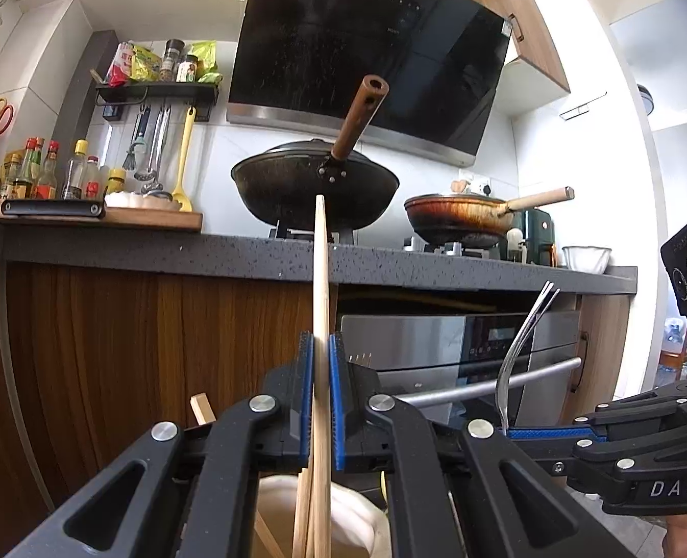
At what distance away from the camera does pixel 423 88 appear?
0.88 meters

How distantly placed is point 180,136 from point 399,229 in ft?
2.54

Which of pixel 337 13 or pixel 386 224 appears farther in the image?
pixel 386 224

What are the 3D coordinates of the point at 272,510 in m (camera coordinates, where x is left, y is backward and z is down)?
(0.033, -0.123, 0.117)

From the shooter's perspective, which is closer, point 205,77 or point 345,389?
point 345,389

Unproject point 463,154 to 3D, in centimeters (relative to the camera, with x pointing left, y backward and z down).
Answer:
(-46.0, -105.7, -46.1)

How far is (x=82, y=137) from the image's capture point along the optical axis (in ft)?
2.18

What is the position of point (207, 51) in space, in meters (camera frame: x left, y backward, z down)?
(0.396, -0.699, -0.689)

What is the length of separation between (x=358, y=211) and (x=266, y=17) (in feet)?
2.13

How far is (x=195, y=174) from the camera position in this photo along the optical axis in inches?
32.59

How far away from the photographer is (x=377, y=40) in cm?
75.2

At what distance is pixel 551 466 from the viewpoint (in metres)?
0.09

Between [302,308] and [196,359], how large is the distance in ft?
0.47

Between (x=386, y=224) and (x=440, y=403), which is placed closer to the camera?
(x=440, y=403)

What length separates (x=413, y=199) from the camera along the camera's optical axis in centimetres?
79.6

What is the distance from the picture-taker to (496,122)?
47.71 inches

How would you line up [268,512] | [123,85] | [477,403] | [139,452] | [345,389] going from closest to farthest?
[139,452]
[345,389]
[268,512]
[477,403]
[123,85]

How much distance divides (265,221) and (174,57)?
64.2 centimetres

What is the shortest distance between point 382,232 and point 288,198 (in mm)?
538

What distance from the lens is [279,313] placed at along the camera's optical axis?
0.36 meters

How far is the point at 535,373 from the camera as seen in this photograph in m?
0.47

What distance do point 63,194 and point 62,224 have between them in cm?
46.8

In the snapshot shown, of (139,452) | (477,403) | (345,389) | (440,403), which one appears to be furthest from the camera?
(477,403)
